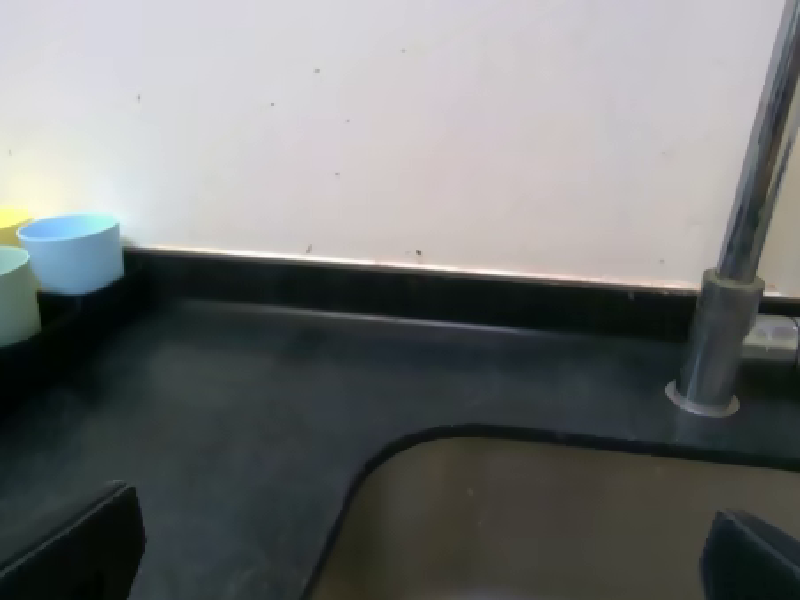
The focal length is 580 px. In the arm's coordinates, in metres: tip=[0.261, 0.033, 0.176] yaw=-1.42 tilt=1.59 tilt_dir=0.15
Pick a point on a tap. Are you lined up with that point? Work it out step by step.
Tap: at (753, 213)
Going straight down, the gripper lands: below the image
Offset right in the image ≈ 0.195 m
Offset up in the image ≈ 0.270 m
Image right, in the arm's axes = (cos(yaw), sin(yaw)) = (cos(-1.42), sin(-1.42)) = (0.150, -0.989)
Image up, in the arm's axes = (-sin(yaw), cos(yaw)) = (0.989, 0.150)
Move = offset right · image right + offset up · image up = 0.195 · (0.150, -0.989) + 0.270 · (0.989, 0.150) = (0.296, -0.152) m
New position = tip + move = (0.261, 0.033) + (0.296, -0.152) = (0.557, -0.119) m
Length of the move = √(0.296² + (-0.152)²) = 0.333 m
Lined up (within 0.02 m)? 0.333 ≥ 0.02, so no
